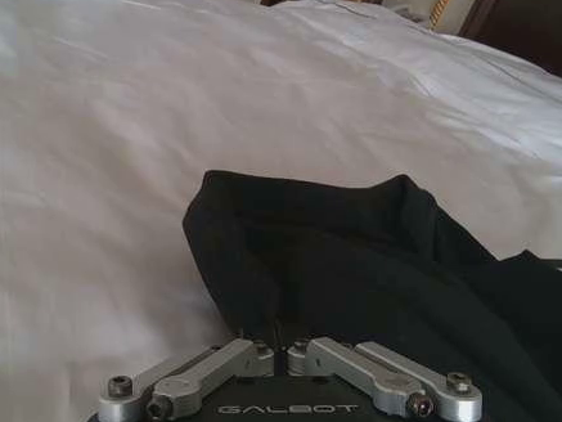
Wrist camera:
Does pixel column 50, row 420 fall at a range of less than 70 mm from the camera?
[A] Yes
[B] No
B

Tell me if pixel column 508, row 193 is nearer to the camera than 300 mm.
[A] No
[B] Yes
A

In the actual world, pixel column 99, row 4 is how far from pixel column 277, row 103?
[A] 326 mm
[B] 154 mm
[C] 72 mm
[D] 34 mm
A

Say which is nearer to the lens: pixel column 277, row 103 or pixel column 184, row 0.
[A] pixel column 184, row 0
[B] pixel column 277, row 103
B

What's the depth to pixel column 68, row 66?
[A] 1741 mm
[B] 460 mm
[C] 895 mm
[D] 237 mm
B

What's the distance from my viewpoint to pixel column 309, row 254?
[A] 128 mm
[B] 268 mm
[C] 61 mm
B

i need the depth for pixel column 99, row 4
[A] 99 mm
[B] 190 mm
[C] 366 mm
[D] 704 mm
D

